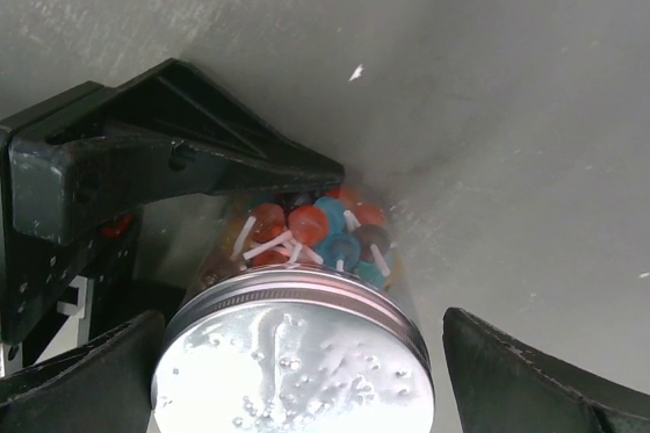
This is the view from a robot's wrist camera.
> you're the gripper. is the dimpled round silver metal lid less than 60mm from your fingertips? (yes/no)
yes
